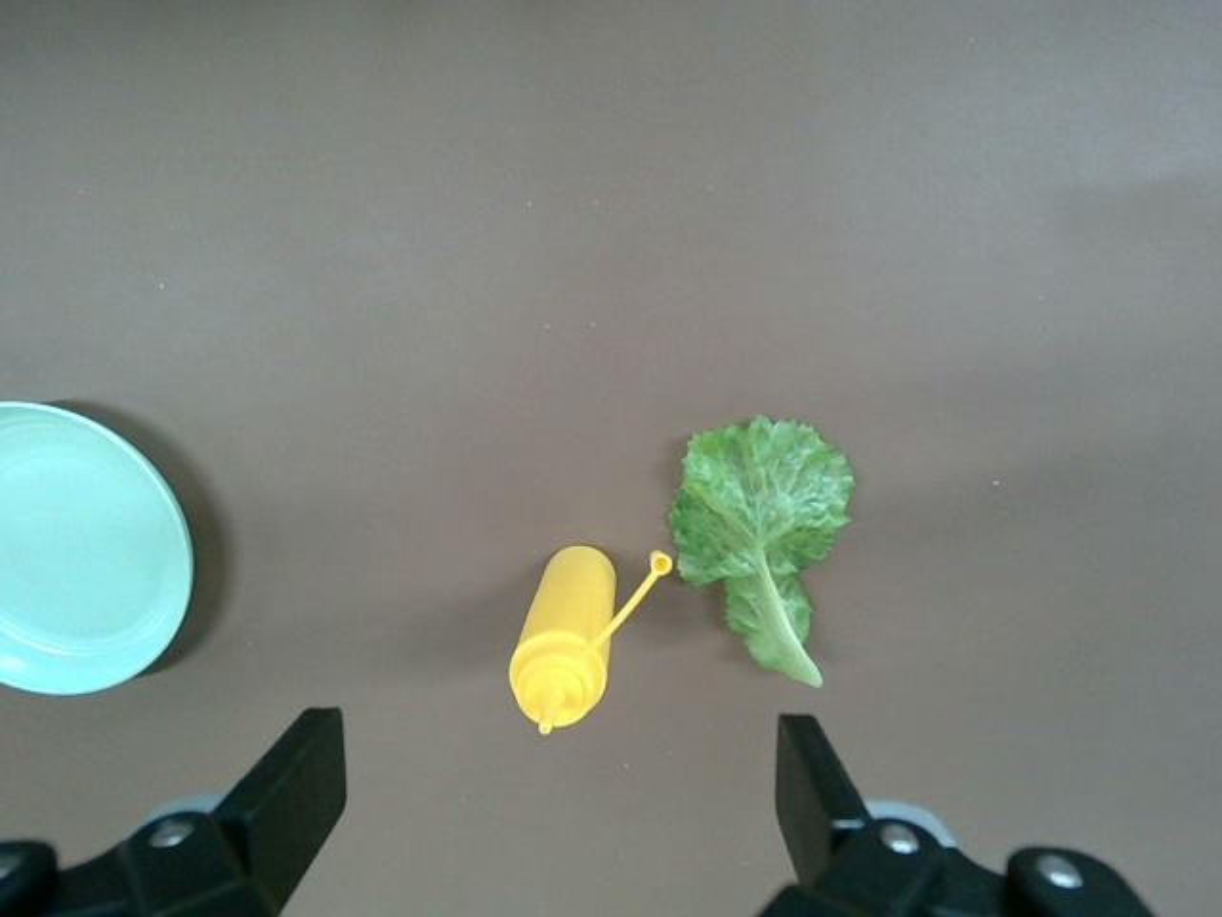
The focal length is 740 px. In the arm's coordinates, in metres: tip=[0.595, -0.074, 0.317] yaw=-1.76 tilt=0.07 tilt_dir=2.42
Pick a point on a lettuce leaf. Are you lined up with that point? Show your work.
Lettuce leaf: at (762, 512)
Where the gripper would land: (611, 467)
Offset right in the picture ≈ 0.095 m
Offset up in the picture ≈ -0.026 m
Picture right, in the arm's axes = (cos(yaw), sin(yaw)) = (cos(-1.76), sin(-1.76)) = (-0.188, -0.982)
Picture up, in the arm's axes = (-sin(yaw), cos(yaw)) = (0.982, -0.188)
Move = offset right × picture right + offset up × picture up = 0.095 × (-0.188, -0.982) + (-0.026) × (0.982, -0.188) = (-0.043, -0.088) m
New position = tip + move = (0.595, -0.074) + (-0.043, -0.088) = (0.552, -0.162) m
Length of the move = √((-0.043)² + (-0.088)²) = 0.098 m
Lined up (within 0.02 m)? 0.098 ≥ 0.02, so no
